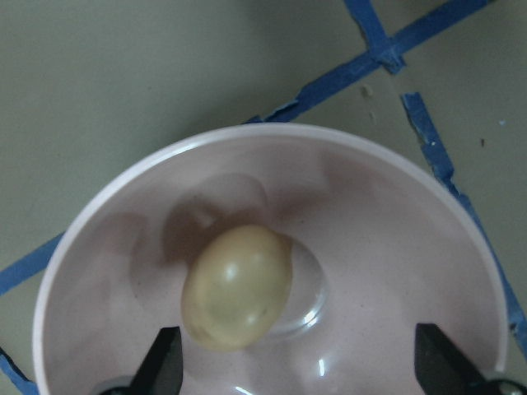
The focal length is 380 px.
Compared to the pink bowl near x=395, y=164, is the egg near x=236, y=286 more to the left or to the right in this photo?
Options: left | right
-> left
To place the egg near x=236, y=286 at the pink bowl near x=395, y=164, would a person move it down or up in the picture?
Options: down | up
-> up
